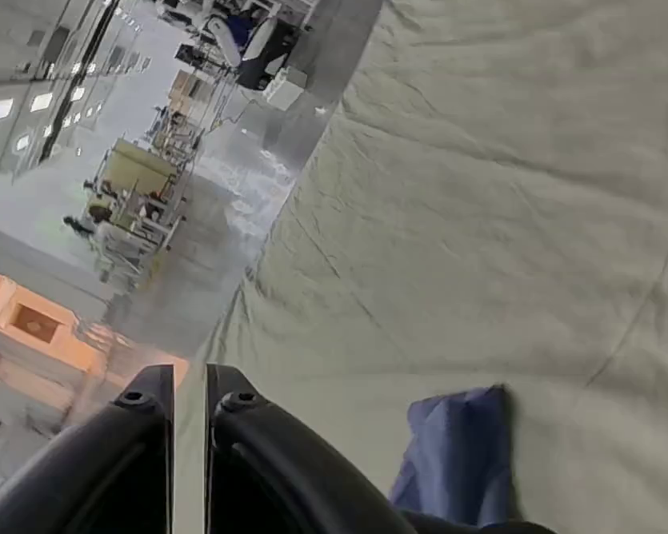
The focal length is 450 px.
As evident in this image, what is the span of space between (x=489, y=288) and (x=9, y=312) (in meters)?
7.892

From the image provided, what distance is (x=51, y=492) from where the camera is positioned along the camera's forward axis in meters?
0.058

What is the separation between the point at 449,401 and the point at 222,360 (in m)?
0.629

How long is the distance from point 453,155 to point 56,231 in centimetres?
735.6

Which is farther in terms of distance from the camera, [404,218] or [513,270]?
[404,218]

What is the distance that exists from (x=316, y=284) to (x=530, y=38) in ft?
1.494

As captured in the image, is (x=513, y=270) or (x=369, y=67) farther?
(x=369, y=67)

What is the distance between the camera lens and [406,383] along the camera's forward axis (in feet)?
1.506

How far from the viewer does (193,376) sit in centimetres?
99.1

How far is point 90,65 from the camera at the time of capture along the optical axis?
634.7 cm

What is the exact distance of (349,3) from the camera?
9.210 feet

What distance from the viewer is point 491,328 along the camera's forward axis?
0.398 m

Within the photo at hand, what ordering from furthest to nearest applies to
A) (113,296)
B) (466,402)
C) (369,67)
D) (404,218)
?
(113,296) > (369,67) > (404,218) > (466,402)

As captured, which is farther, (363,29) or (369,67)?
(363,29)

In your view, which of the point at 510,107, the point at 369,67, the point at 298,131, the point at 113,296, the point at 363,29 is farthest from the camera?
the point at 113,296

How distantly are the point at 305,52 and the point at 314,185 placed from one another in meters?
2.927

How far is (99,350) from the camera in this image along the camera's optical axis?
608.5cm

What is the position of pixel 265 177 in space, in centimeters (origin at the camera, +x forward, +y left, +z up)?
(310.2, 47.0, 62.2)

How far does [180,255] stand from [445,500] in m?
4.666

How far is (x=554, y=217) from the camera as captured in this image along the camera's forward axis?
378mm

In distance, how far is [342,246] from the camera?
692mm

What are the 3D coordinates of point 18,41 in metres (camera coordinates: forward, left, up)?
(5.677, 5.220, 3.765)

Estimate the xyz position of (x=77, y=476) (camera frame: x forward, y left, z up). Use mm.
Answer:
(63, 39, -37)
